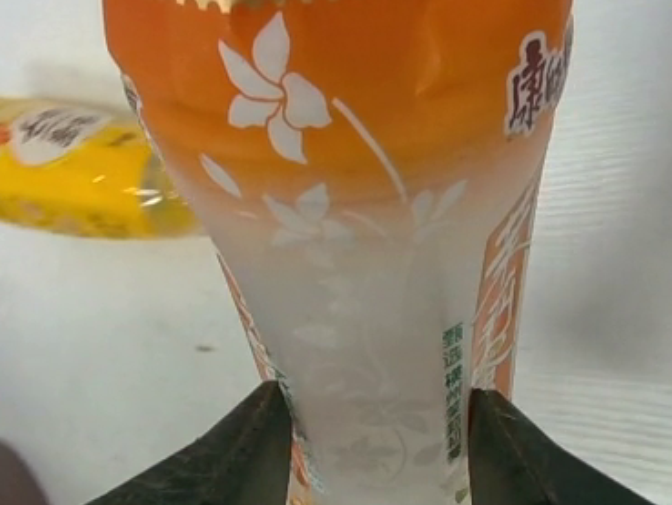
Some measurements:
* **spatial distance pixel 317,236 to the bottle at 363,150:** 0.015 metres.
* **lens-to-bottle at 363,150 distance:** 0.081 metres.
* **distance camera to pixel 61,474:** 0.497 metres.
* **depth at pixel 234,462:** 0.097 metres.
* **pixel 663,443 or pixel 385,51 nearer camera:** Pixel 385,51.
